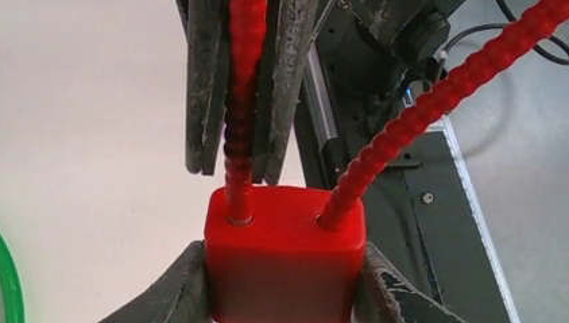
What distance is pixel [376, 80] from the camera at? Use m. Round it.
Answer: 0.50
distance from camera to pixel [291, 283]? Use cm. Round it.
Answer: 12
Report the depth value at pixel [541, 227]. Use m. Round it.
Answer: 0.52
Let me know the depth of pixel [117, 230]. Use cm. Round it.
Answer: 41
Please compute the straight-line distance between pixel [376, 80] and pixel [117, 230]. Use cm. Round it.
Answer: 25
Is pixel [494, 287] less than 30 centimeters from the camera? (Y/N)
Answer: N
